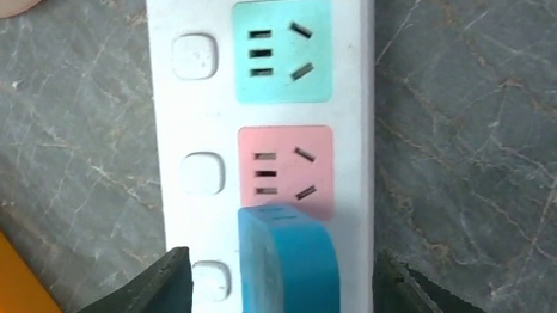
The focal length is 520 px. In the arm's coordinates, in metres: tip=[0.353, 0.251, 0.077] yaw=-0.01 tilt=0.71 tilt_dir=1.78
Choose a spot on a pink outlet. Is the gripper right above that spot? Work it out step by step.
Pink outlet: pixel (285, 154)
Where the gripper would land: (282, 256)
Gap right in the picture ≈ -0.006 m
Gap up in the picture ≈ 0.025 m
Picture right, in the arm's axes = (cos(yaw), sin(yaw)) = (cos(-0.01), sin(-0.01)) = (1.000, -0.010)
Picture up, in the arm's axes = (-sin(yaw), cos(yaw)) = (0.010, 1.000)
Move = gap right × picture right + gap up × picture up = -0.006 × (1.000, -0.010) + 0.025 × (0.010, 1.000) = (-0.006, 0.025) m
Target = tip + move = (0.353, 0.251) + (-0.006, 0.025) = (0.347, 0.276) m
Length of the move = √((-0.006)² + 0.025²) = 0.026 m
Lined up (within 0.02 m)? 0.026 ≥ 0.02, so no
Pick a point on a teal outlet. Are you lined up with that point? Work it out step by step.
Teal outlet: pixel (281, 26)
Where the gripper would land: (282, 256)
Gap right in the picture ≈ -0.007 m
Gap up in the picture ≈ 0.068 m
Picture right, in the arm's axes = (cos(yaw), sin(yaw)) = (cos(-0.01), sin(-0.01)) = (1.000, -0.010)
Picture up, in the arm's axes = (-sin(yaw), cos(yaw)) = (0.010, 1.000)
Move = gap right × picture right + gap up × picture up = -0.007 × (1.000, -0.010) + 0.068 × (0.010, 1.000) = (-0.006, 0.068) m
Target = tip + move = (0.353, 0.251) + (-0.006, 0.068) = (0.347, 0.319) m
Length of the move = √((-0.006)² + 0.068²) = 0.068 m
Lined up (within 0.02 m)? 0.068 ≥ 0.02, so no
